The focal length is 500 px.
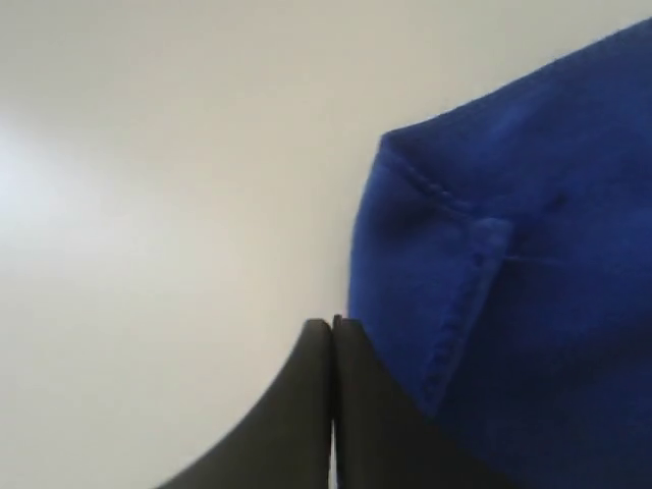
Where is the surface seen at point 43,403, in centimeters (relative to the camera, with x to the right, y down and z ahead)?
(-11.1, 7.2, 20.0)

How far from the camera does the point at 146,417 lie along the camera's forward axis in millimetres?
180

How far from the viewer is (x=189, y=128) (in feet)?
0.717

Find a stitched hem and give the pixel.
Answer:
(448,326)

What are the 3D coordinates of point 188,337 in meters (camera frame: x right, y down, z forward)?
(-0.050, 0.043, 0.186)

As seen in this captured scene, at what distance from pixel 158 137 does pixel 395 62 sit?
0.109 m

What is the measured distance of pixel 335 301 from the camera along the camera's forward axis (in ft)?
0.557

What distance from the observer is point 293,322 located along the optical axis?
0.566 ft

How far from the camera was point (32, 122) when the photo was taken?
262mm

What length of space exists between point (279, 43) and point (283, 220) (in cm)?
8.1

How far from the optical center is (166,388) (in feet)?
0.595

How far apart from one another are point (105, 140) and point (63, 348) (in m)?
0.096

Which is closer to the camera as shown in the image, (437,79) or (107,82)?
(437,79)

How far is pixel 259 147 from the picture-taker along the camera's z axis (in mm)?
201

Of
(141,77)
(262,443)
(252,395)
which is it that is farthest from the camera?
(141,77)

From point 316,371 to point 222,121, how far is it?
0.481ft

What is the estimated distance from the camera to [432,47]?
0.186 meters

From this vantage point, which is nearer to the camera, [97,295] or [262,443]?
[262,443]
